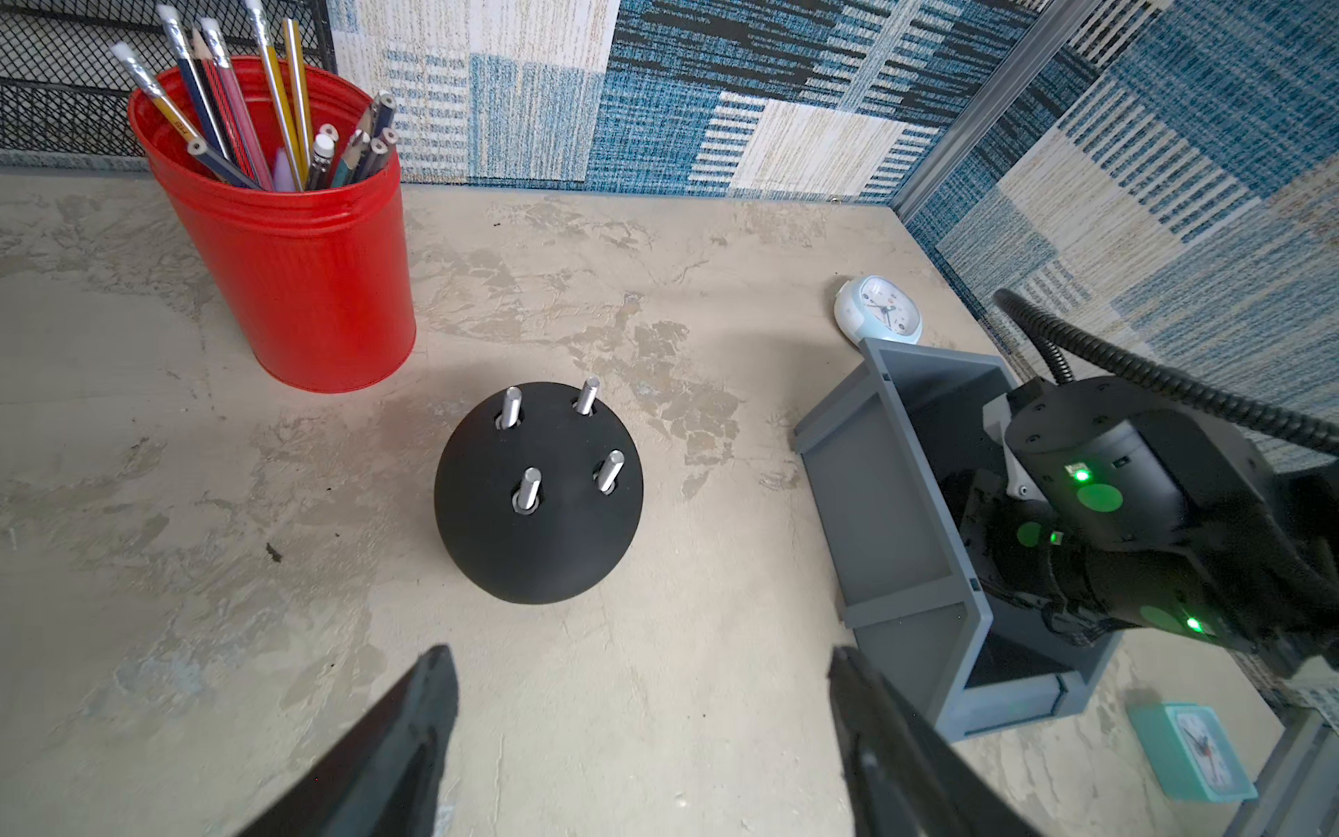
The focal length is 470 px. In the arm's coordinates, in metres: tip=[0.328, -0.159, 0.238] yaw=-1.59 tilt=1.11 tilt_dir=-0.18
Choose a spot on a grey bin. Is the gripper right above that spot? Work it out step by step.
Grey bin: pixel (932, 649)
Going straight down, the gripper lands at: (530, 730)
Gap right in the picture ≈ 0.241 m
Gap up in the picture ≈ 0.041 m
Picture right, in the arm's axes = (cos(yaw), sin(yaw)) = (cos(-1.59), sin(-1.59)) = (-0.019, -1.000)
Picture up, in the arm's axes = (-sin(yaw), cos(yaw)) = (1.000, -0.019)
Move = gap right · picture right + gap up · picture up = 0.241 · (-0.019, -1.000) + 0.041 · (1.000, -0.019) = (0.036, -0.242) m
Target = tip + move = (0.328, -0.159) + (0.036, -0.242) = (0.364, -0.401) m
Distance to move = √(0.036² + (-0.242)²) = 0.245 m
Lined up (within 0.02 m)? 0.245 ≥ 0.02, so no
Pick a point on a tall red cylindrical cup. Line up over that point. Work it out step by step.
Tall red cylindrical cup: pixel (304, 257)
Going straight down, the gripper lands at: (530, 730)
Gap right in the picture ≈ -0.153 m
Gap up in the picture ≈ 0.183 m
Picture right, in the arm's axes = (cos(yaw), sin(yaw)) = (cos(-1.59), sin(-1.59)) = (-0.019, -1.000)
Picture up, in the arm's axes = (-sin(yaw), cos(yaw)) = (1.000, -0.019)
Move = gap right · picture right + gap up · picture up = -0.153 · (-0.019, -1.000) + 0.183 · (1.000, -0.019) = (0.186, 0.150) m
Target = tip + move = (0.328, -0.159) + (0.186, 0.150) = (0.514, -0.009) m
Distance to move = √(0.186² + 0.150²) = 0.239 m
Already lined up (within 0.02 m)? 0.239 ≥ 0.02, so no
